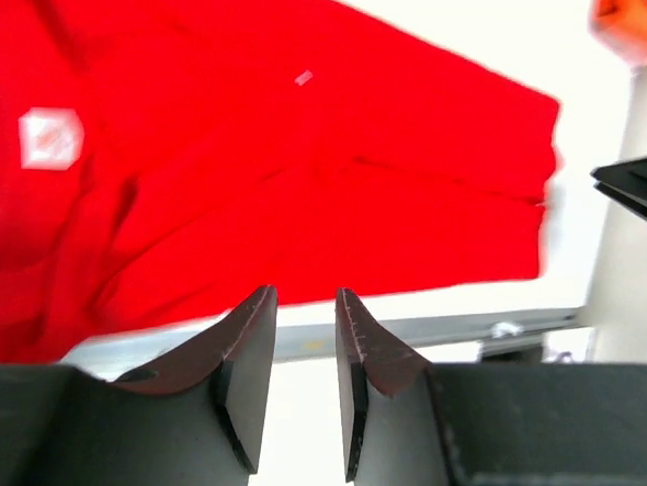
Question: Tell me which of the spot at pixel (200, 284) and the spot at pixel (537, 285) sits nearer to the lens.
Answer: I'd say the spot at pixel (200, 284).

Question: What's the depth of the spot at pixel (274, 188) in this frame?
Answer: The depth is 310 mm.

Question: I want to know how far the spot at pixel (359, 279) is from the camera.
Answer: Around 379 mm.

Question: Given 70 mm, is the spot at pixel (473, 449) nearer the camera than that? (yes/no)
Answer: Yes

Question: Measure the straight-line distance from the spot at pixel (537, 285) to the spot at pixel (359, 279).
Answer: Best guess: 372 mm.

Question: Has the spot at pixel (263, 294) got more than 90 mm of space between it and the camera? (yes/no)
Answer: Yes

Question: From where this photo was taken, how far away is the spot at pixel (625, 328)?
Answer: About 729 mm from the camera.

